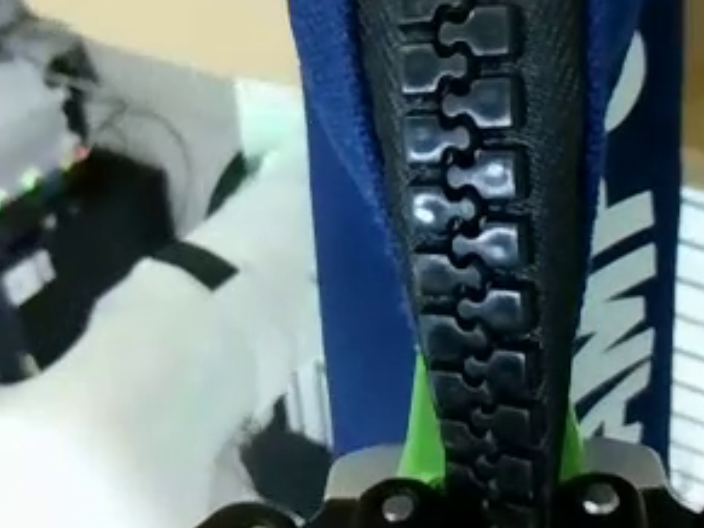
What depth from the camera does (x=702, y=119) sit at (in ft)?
0.948

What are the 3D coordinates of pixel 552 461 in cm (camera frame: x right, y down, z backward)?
(2.3, 2.4, -10.1)

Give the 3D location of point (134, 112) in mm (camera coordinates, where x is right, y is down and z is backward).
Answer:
(-539, -362, -2109)

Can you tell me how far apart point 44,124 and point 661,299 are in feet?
7.209

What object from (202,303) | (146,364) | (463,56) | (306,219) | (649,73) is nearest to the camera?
(463,56)

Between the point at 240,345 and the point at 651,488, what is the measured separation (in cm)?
39.8

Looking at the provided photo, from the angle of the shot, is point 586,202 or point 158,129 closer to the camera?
point 586,202

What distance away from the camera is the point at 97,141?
7.387 ft

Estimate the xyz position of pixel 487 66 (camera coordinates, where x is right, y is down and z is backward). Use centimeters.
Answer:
(1.4, -2.0, -8.7)

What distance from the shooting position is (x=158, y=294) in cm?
49.1

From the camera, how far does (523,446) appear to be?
0.099m

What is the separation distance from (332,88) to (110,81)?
7.008 feet

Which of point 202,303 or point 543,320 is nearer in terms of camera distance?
point 543,320

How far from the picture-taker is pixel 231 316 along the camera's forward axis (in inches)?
19.56

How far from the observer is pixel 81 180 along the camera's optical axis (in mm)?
2128

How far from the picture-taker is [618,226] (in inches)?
5.97

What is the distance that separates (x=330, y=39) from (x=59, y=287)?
1.942 metres

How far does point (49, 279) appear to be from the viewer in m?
1.896

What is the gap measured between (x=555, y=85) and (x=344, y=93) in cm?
2.4

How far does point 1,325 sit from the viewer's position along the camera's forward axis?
6.419 feet

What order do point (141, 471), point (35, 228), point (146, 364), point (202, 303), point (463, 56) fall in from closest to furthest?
point (463, 56), point (141, 471), point (146, 364), point (202, 303), point (35, 228)

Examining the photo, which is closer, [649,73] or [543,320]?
[543,320]

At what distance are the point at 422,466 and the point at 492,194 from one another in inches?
1.58
